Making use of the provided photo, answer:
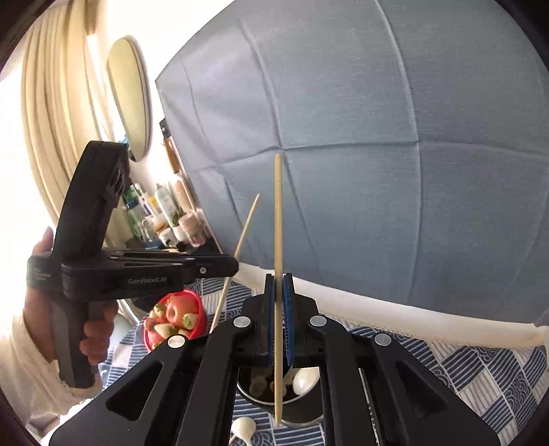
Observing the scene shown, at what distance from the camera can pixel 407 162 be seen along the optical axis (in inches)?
8.42

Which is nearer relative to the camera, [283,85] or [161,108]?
[283,85]

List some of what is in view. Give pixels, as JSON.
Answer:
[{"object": "dark utensil cup", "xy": [309, 408]}]

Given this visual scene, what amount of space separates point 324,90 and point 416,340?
16.77 inches

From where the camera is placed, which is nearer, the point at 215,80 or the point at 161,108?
the point at 215,80

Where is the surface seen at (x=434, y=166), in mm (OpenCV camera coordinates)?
(194, -74, 191)

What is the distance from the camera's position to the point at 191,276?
143 mm

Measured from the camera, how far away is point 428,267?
263mm

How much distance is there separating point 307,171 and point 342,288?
0.259m

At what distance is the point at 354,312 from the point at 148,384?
413mm

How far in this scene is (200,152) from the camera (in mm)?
472

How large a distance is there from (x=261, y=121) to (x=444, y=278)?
1.298ft

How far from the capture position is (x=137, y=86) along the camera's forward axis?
0.482 m

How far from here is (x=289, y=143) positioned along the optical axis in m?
0.311

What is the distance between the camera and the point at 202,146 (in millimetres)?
454

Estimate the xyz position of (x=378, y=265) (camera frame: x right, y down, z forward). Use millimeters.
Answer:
(181, 65, 329)

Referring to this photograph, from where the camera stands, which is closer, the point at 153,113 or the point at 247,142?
the point at 247,142

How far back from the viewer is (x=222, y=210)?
0.549 m
